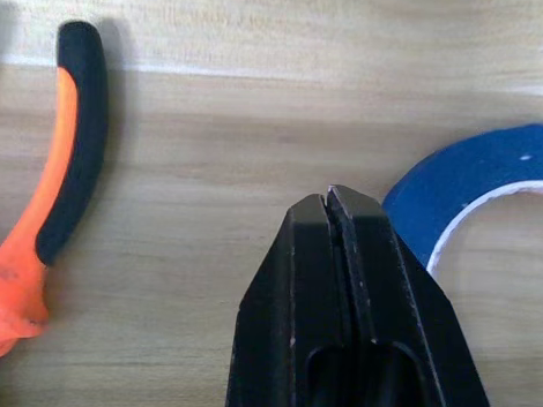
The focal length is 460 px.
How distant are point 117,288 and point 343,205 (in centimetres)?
8.4

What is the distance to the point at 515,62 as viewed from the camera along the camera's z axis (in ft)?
0.529

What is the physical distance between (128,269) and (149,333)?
0.066ft

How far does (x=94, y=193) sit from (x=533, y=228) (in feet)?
0.479

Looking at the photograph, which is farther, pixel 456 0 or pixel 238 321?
pixel 456 0

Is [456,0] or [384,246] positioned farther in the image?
[456,0]

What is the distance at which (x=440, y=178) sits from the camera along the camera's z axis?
5.67 inches

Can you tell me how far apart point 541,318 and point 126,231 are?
5.50 inches

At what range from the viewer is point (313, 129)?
0.492 ft

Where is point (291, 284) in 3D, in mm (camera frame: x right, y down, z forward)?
(3, 12, 66)

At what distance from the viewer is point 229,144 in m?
0.146

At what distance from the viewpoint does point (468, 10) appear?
0.530ft

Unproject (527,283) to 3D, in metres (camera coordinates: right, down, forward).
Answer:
(0.087, 0.027, 0.153)

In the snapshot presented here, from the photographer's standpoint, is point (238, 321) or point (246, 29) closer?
point (238, 321)

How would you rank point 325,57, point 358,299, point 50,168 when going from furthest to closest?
point 325,57 → point 50,168 → point 358,299

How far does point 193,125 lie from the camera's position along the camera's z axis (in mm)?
145

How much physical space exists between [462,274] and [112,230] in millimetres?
113

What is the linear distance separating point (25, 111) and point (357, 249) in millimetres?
117

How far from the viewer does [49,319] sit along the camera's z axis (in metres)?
0.134

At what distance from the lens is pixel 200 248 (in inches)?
5.56

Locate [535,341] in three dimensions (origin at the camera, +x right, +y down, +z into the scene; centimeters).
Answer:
(8.9, 4.7, 15.2)

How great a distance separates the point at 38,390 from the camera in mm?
132

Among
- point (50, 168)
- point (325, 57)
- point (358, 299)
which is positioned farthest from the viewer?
point (325, 57)
